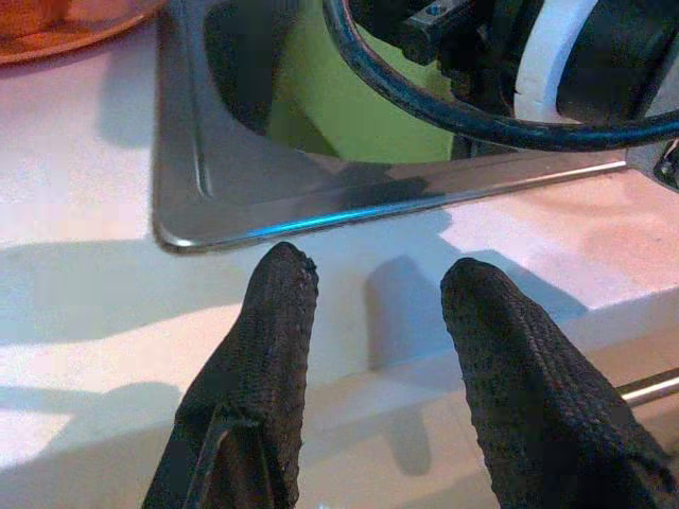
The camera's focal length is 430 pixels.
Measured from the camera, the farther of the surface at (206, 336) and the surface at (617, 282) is the surface at (617, 282).
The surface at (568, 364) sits 0.06 m from the camera.
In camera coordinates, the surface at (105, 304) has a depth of 0.15 m.
